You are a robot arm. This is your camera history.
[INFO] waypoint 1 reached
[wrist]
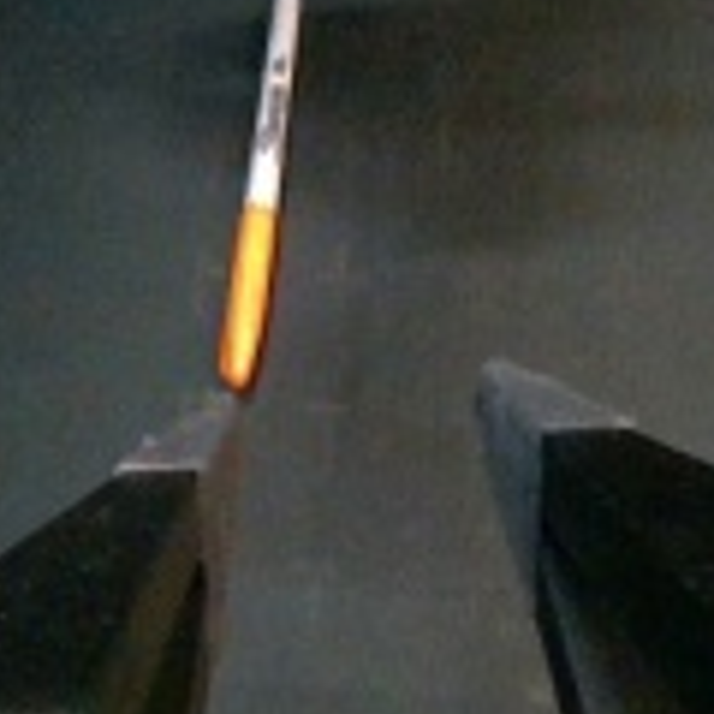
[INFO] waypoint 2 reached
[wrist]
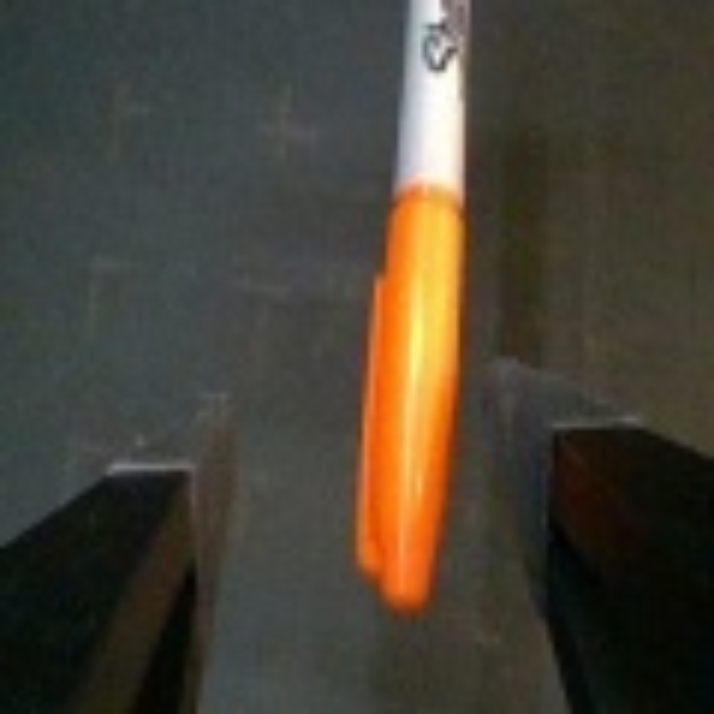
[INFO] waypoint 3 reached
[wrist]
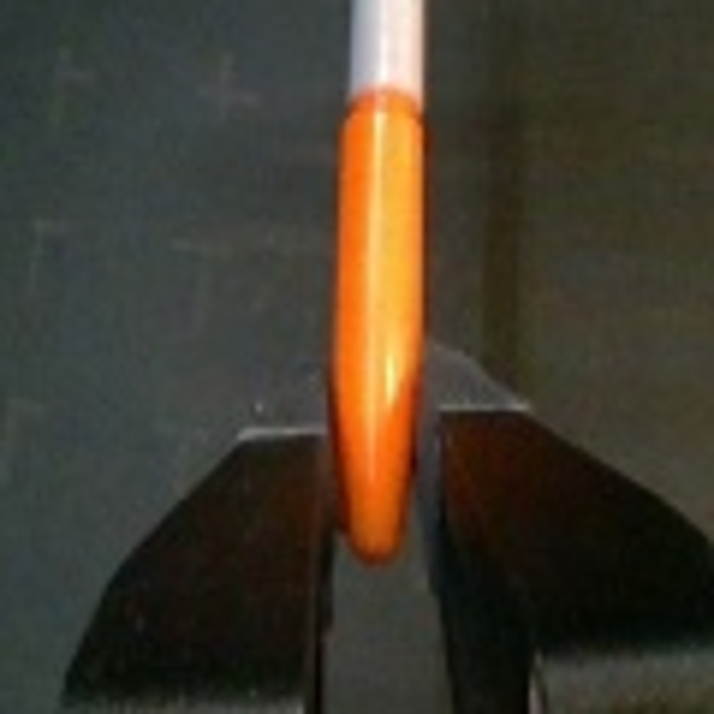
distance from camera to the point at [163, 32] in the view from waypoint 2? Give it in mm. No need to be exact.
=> I'd say 293 millimeters.
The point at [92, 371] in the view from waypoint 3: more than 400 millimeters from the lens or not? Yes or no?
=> no
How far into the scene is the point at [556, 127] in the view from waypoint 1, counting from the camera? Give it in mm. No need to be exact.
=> Estimated at 349 millimeters.
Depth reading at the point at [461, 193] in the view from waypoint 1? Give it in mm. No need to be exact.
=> About 344 millimeters from the camera.
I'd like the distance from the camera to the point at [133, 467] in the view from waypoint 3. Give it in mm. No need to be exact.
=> The depth is 263 millimeters.
